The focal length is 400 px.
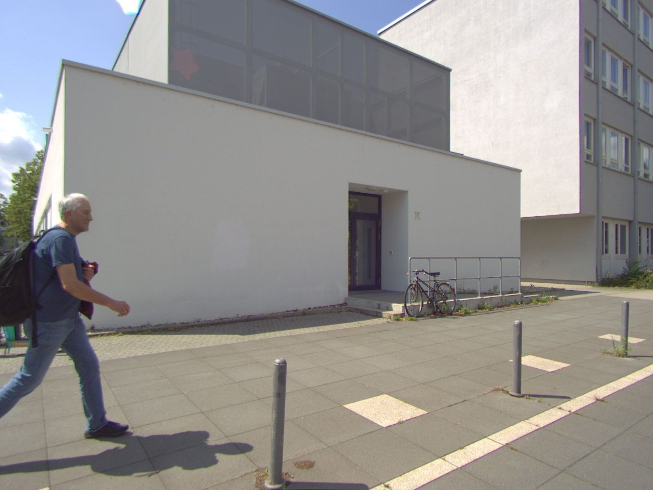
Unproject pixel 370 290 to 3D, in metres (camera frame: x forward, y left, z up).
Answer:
(11.00, -1.18, -1.20)

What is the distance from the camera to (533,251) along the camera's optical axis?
21172 millimetres

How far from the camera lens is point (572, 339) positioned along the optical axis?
682 centimetres

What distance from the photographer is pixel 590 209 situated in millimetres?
19044

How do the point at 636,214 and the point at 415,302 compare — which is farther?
the point at 636,214

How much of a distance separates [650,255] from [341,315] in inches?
980

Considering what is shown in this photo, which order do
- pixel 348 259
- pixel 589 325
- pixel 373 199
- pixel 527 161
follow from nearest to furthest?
pixel 589 325 → pixel 348 259 → pixel 373 199 → pixel 527 161

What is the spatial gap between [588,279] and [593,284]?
66.7 inches

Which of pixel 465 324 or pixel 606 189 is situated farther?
pixel 606 189

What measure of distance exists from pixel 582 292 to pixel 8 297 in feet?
51.1

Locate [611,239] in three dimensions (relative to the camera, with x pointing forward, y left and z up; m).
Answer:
(21.33, -14.61, 0.30)

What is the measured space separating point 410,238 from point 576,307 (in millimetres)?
4464

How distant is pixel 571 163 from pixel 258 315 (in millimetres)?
16413

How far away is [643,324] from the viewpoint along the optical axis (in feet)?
27.2

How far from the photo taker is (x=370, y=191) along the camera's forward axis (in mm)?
12491

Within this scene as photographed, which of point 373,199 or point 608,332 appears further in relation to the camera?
point 373,199

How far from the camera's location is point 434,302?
909 centimetres

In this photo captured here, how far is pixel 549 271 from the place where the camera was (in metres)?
20.5

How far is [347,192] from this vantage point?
12819mm

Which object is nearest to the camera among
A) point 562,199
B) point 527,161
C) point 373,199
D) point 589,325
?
point 589,325

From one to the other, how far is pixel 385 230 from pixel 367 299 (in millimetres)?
3399

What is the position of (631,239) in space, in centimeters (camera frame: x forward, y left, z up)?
(2198, -1606, 28)

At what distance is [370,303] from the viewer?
9.40 metres
